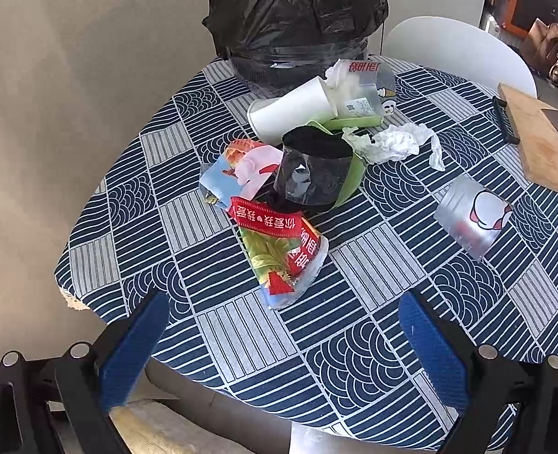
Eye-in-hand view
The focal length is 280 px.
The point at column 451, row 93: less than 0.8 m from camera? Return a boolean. True
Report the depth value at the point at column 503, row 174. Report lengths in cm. Approximately 30.2 cm.
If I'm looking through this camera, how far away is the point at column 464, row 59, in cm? Approximately 47.2 cm.
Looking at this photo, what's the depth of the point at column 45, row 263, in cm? Approximately 44.1 cm.
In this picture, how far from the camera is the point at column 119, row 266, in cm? Approximately 30.0 cm.
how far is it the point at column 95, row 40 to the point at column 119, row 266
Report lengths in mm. Approximately 472 mm.
